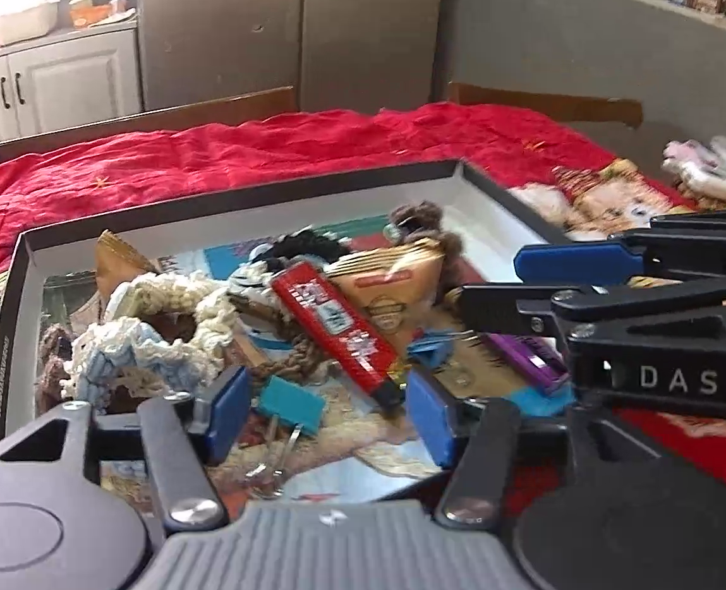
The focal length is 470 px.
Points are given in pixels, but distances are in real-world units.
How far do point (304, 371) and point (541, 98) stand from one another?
2.463 feet

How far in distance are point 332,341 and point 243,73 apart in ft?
3.90

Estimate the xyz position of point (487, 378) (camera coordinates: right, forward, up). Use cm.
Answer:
(6.2, 22.6, -4.2)

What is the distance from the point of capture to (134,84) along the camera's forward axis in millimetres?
1322

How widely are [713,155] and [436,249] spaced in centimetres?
68.3

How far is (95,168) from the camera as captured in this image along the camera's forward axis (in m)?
0.36

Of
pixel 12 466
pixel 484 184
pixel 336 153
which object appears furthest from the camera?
pixel 336 153

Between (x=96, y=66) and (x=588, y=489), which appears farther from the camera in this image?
(x=96, y=66)

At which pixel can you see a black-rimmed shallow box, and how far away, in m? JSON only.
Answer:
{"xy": [237, 204], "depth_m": 0.286}

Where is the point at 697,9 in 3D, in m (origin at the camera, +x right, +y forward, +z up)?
(0.765, 0.700, 0.610)

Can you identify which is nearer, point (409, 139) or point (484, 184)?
point (484, 184)

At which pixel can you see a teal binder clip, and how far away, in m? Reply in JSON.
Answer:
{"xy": [290, 404], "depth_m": 0.188}

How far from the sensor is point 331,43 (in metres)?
1.22

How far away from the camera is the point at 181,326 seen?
19.3cm

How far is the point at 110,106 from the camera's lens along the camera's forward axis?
1327 mm

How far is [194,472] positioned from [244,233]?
236 millimetres

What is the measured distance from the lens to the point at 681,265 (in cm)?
15.2

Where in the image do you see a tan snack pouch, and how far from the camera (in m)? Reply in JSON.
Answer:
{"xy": [390, 283], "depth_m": 0.222}

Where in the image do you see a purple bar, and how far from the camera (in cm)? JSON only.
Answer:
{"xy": [525, 362], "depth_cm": 22.5}

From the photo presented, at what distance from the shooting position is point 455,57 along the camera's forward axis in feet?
4.53

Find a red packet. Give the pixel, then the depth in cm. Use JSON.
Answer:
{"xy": [332, 327], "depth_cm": 20.6}

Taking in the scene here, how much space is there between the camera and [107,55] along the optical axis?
1.22 m
